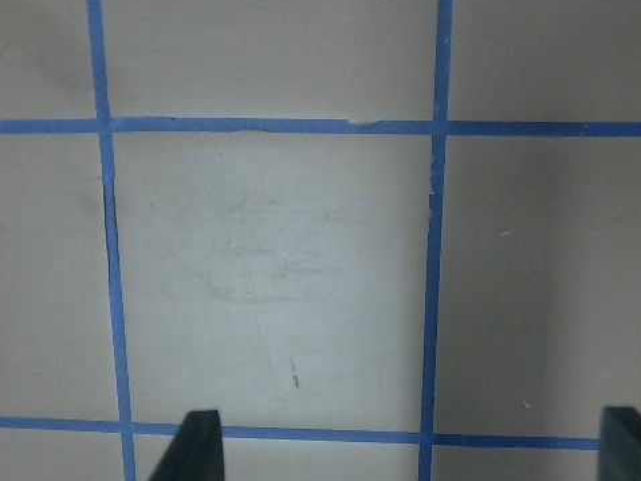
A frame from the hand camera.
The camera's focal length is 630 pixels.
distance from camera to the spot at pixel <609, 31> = 0.41 meters
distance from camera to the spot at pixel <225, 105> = 0.45 meters
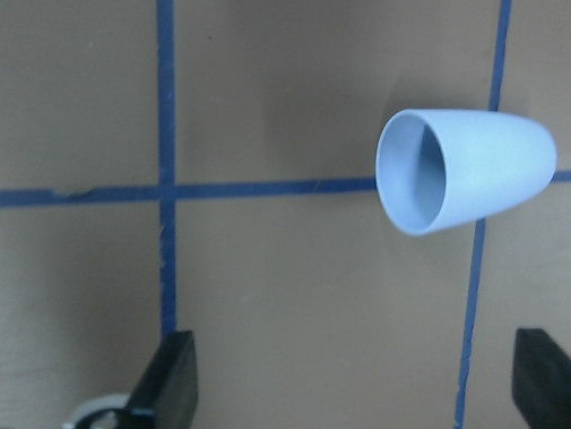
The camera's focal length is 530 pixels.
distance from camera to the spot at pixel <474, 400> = 0.45 meters
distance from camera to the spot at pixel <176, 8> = 0.31 meters
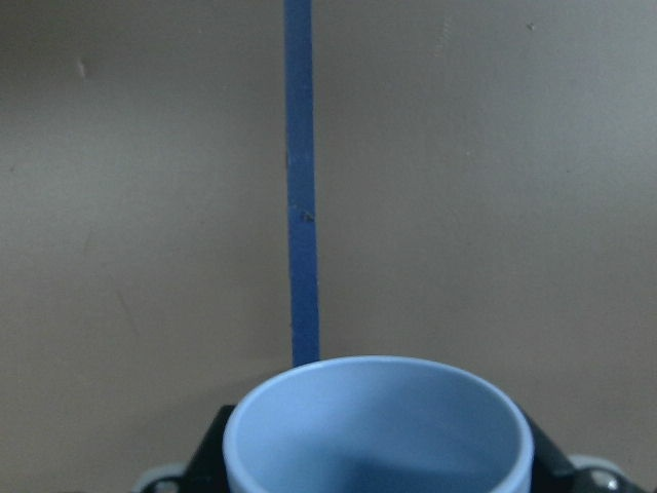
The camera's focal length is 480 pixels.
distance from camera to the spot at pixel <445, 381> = 0.16 meters
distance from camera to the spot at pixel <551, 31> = 0.19 meters
